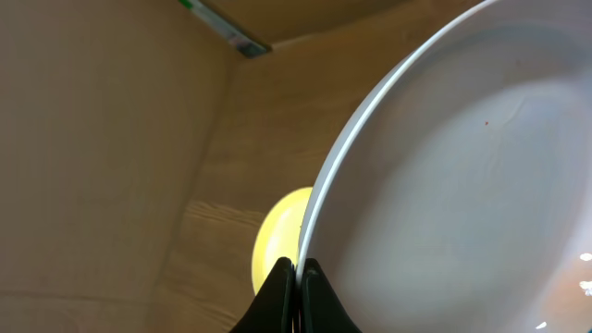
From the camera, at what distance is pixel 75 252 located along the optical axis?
21.44 inches

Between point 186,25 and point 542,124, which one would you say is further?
point 186,25

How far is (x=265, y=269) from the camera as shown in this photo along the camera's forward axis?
17.53 inches

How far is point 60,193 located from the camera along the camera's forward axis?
528mm

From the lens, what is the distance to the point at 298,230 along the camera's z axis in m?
0.439

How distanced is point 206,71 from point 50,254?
19.04 inches

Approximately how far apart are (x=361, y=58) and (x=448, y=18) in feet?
0.446

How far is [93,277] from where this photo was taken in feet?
1.852

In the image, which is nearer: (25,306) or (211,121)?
(25,306)

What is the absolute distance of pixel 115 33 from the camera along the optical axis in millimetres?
586

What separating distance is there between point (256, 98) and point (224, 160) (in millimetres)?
155

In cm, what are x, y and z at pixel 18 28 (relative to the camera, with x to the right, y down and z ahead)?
(-45.8, -22.8, 49.0)

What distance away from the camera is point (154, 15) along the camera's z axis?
2.089 ft

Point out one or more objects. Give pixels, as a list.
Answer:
- white plate (462, 185)

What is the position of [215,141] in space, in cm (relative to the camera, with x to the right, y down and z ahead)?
(-19.5, -6.0, 71.8)

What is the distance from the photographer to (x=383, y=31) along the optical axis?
0.484m

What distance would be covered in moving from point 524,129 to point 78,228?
665 mm

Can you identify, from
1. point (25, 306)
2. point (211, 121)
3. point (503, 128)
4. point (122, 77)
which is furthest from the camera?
point (211, 121)
